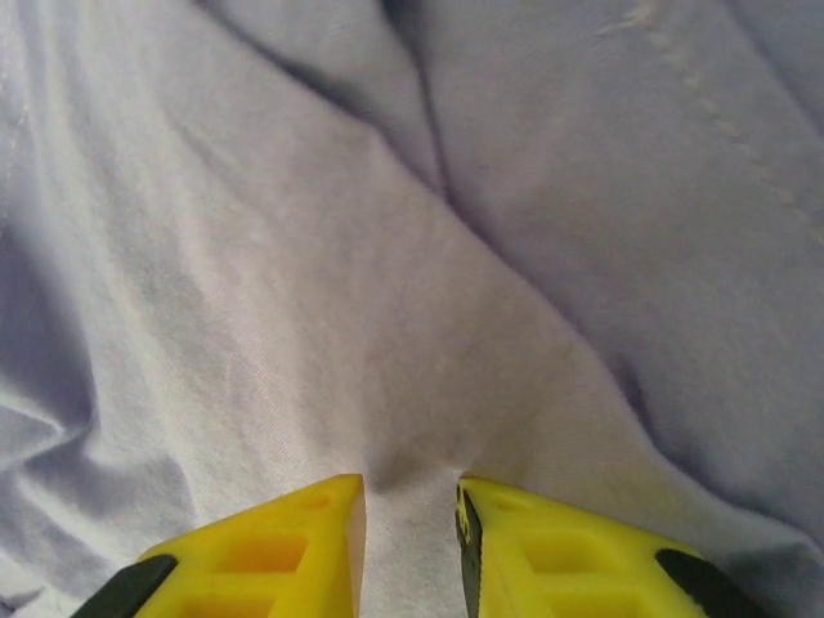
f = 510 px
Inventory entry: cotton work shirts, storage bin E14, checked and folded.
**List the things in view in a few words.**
Rumpled greyish cloth, two yellow gripper fingers

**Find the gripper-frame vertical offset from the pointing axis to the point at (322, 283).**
Up: 3.7cm

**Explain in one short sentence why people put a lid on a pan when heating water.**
A lid traps heat and steam, so the water boils sooner.

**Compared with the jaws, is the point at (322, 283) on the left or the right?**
Left

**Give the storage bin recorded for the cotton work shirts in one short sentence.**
The cotton work shirts are in storage bin E14.

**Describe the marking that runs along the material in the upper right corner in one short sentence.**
A line of pale stitching runs diagonally along the material there.

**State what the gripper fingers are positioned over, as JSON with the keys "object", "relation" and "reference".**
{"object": "gripper fingers", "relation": "over", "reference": "cloth"}

